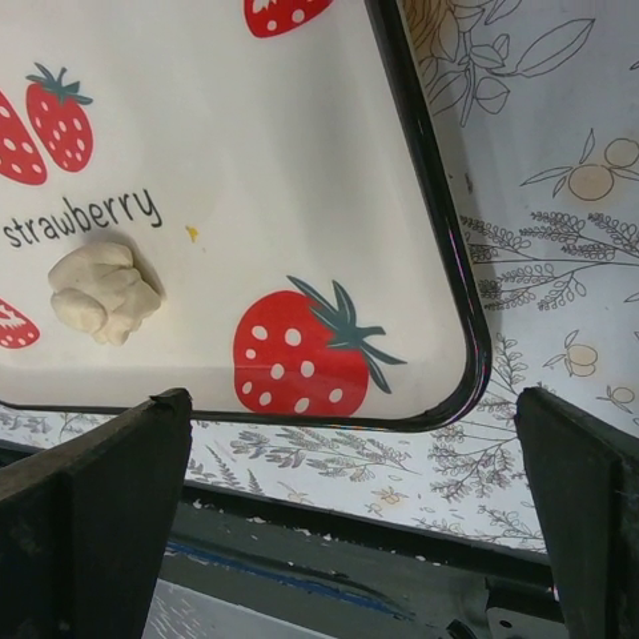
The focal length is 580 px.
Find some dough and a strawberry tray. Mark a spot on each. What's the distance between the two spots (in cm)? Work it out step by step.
Dough: at (103, 300), depth ≈ 23.7 cm
Strawberry tray: at (196, 132), depth ≈ 19.9 cm
Gap in the image plane ≈ 7.5 cm
Depth gap = 23.7 − 19.9 = 3.8 cm
Straight-line distance = √(gap in the image plane² + depth gap²) = √(7.5² + 3.8²) = 8.4 cm
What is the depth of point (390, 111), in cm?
16.5
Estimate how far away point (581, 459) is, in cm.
10.6
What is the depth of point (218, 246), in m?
0.227
